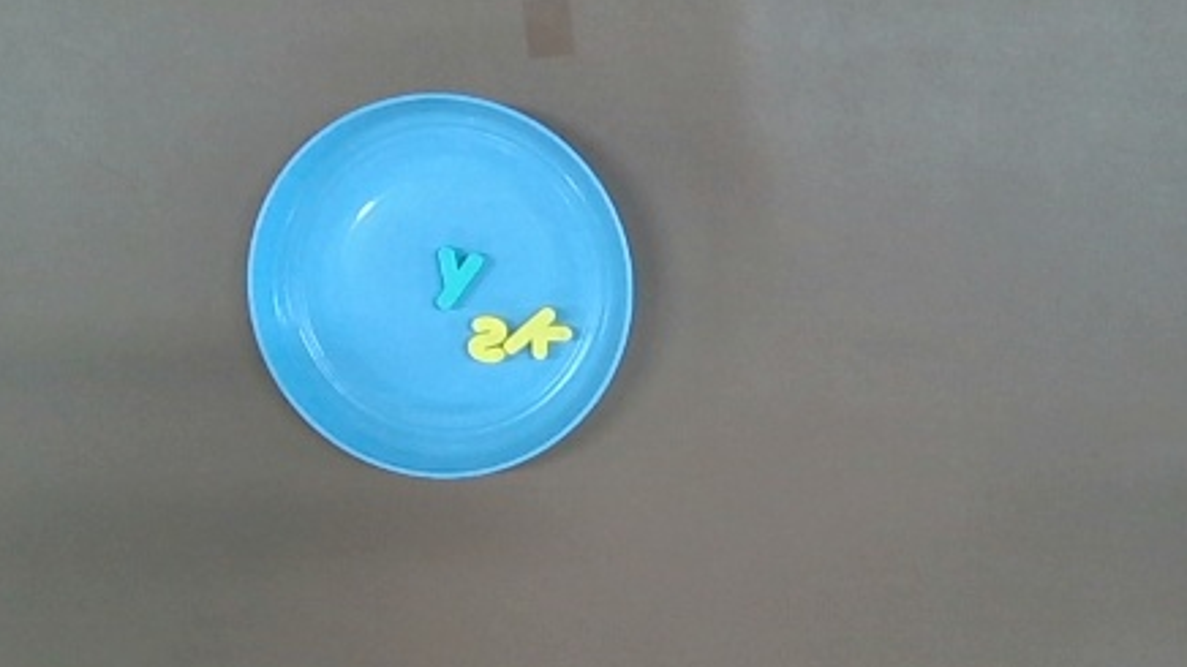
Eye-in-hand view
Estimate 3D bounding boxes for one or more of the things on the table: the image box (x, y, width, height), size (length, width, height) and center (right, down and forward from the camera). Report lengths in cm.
1. blue plate: [248, 93, 386, 386]; [19.3, 19.2, 2.1]; [-7.9, -2.4, 55.3] cm

